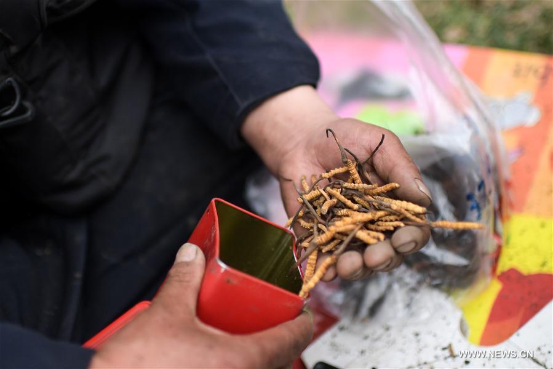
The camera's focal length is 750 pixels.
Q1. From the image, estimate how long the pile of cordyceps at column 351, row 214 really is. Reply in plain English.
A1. Looks like 4.9 in.

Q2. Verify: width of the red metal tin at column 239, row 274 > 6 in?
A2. Nope

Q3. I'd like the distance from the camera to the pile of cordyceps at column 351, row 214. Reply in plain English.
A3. It's roughly 18.9 in from the lens.

